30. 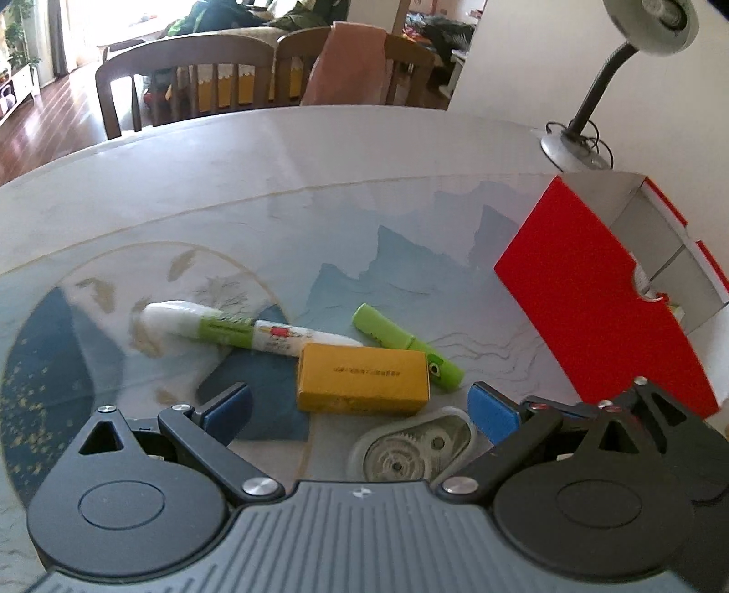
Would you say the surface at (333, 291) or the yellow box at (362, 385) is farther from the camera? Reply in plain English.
The surface at (333, 291) is further.

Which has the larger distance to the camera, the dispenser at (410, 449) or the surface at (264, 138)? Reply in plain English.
The surface at (264, 138), I'd say.

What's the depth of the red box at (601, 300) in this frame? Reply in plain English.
Roughly 197 millimetres from the viewpoint.

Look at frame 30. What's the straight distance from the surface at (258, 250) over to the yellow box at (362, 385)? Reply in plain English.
Just about 138 millimetres.

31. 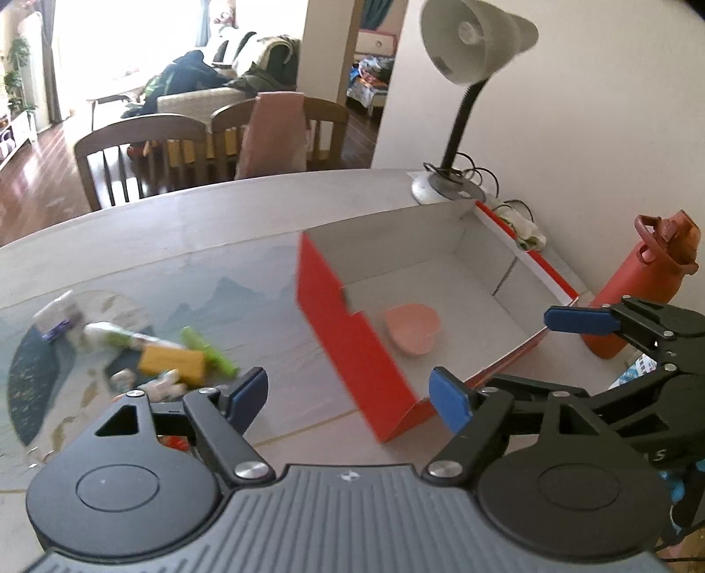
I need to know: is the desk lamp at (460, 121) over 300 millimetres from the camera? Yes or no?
yes

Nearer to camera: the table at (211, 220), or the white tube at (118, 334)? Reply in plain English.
That would be the white tube.

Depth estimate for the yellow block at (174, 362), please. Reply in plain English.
It's roughly 290 millimetres from the lens.

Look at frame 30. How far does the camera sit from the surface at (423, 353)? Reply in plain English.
Roughly 191 millimetres from the viewpoint.

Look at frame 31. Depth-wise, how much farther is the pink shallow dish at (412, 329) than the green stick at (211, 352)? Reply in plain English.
Close to 54 millimetres.

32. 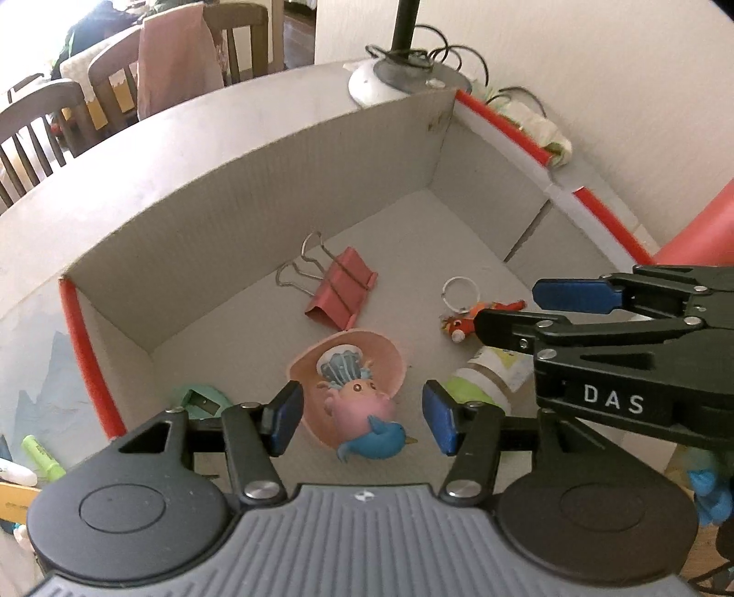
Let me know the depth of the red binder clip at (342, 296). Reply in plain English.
It's roughly 218 millimetres from the lens.

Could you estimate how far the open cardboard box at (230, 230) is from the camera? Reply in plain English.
183 millimetres from the camera.

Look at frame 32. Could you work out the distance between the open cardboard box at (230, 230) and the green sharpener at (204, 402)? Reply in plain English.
I'd say 101 millimetres.

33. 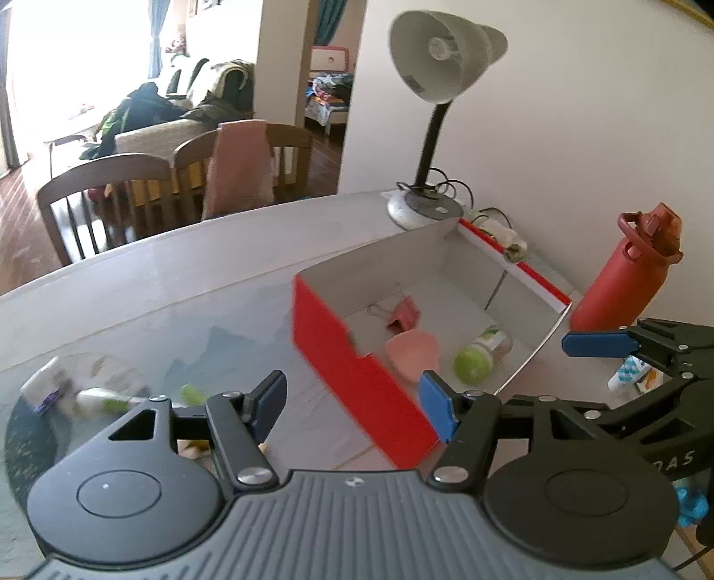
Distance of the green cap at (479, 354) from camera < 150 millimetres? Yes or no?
no

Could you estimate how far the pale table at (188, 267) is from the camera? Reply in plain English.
The depth is 464 millimetres.

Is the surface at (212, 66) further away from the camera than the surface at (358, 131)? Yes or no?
yes

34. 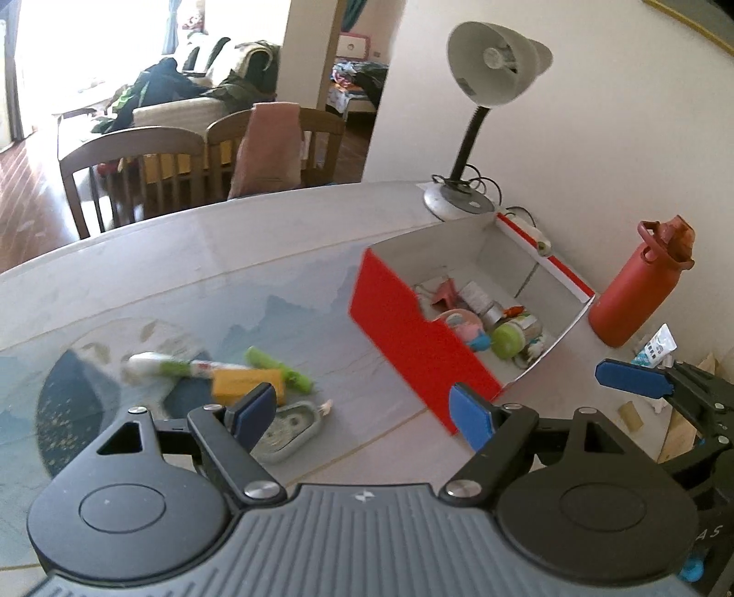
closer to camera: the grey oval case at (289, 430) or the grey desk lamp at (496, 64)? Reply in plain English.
The grey oval case, by the look of it.

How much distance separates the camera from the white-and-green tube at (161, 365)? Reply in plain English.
It's 318 millimetres away.

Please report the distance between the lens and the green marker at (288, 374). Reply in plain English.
The depth is 350 millimetres.

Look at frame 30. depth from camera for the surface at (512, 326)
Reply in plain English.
I'd say 257 millimetres.

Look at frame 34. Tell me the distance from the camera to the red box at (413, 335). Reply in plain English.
353 millimetres, roughly.

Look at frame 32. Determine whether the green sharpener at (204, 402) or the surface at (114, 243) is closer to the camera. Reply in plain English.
It looks like the surface at (114, 243) is nearer.

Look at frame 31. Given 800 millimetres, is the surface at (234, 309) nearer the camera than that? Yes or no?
yes

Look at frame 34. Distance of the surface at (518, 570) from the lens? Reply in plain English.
Maybe 37 millimetres.

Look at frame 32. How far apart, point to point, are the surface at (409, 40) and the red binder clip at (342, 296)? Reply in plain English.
roughly 359 millimetres

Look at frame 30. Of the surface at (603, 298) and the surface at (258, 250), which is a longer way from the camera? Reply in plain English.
The surface at (258, 250) is further away.

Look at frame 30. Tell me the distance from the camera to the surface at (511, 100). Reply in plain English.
Approximately 784 millimetres.

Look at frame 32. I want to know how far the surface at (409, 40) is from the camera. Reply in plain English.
Approximately 339 millimetres.

